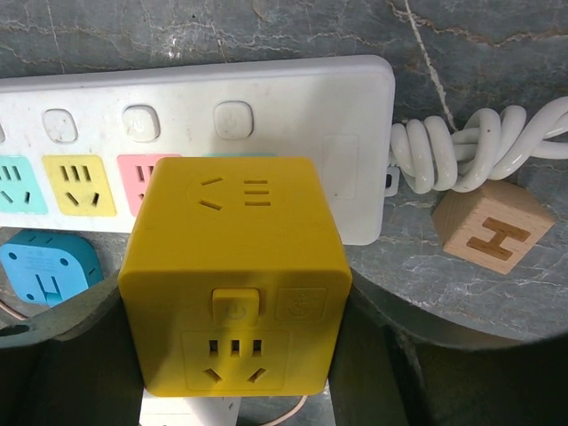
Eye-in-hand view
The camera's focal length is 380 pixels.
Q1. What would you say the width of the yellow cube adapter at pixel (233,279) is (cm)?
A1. That'd be about 5.8cm.

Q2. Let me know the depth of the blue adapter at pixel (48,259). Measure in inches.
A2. It's about 9.7in away.

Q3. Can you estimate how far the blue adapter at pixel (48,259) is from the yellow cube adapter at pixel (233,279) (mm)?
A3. Just about 195mm.

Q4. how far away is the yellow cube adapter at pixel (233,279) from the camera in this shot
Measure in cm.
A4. I'd say 9.5cm.

